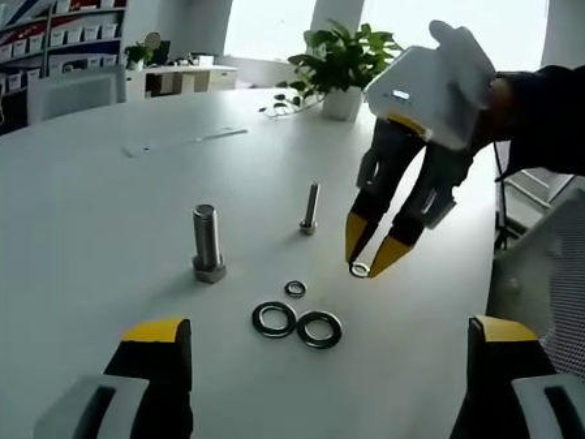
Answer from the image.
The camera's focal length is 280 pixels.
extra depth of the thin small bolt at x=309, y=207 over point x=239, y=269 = 0.047 meters
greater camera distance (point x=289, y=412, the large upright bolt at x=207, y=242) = the large upright bolt at x=207, y=242
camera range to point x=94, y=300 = 0.189 meters
